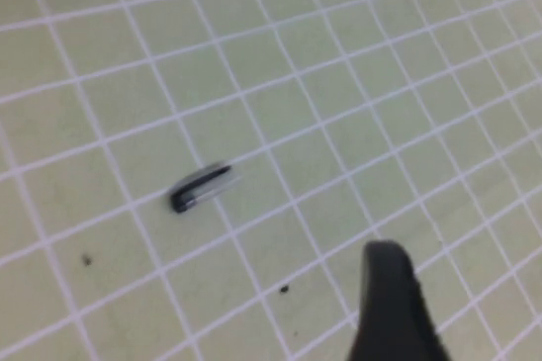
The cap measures 2 cm across.
